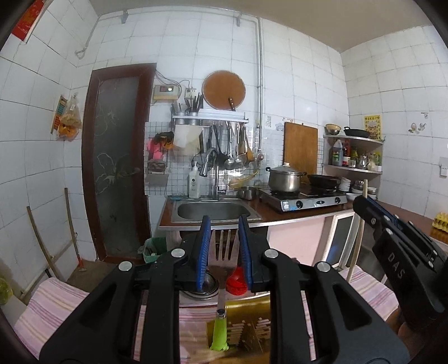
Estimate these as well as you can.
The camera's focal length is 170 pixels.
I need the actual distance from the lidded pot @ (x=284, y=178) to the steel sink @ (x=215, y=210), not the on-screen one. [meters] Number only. 0.515
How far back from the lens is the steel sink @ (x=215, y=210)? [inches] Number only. 44.2
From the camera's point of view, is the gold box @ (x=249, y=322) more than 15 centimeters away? yes
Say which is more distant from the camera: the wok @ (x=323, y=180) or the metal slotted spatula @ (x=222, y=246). wok
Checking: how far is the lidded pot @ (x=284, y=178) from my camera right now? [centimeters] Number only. 114.0
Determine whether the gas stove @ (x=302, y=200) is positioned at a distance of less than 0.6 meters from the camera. no
